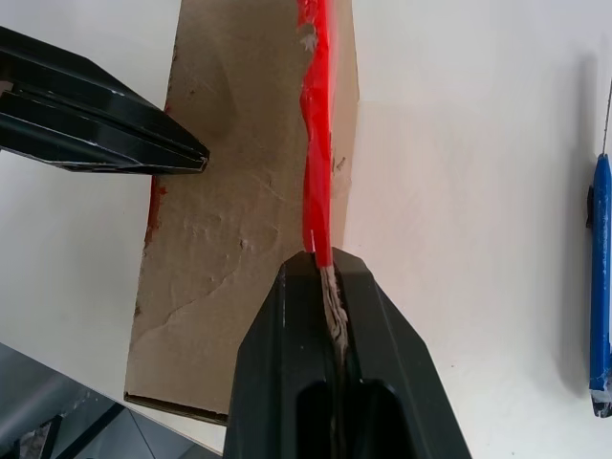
Comparing the surface at x=570, y=185 and the cutter at x=599, y=286, the smaller distance from the camera belongs to the cutter at x=599, y=286.
The surface at x=229, y=250 sits 11.2cm from the camera.
The Euclidean distance from the surface at x=59, y=81 to the surface at x=150, y=282 measures 6.1cm.
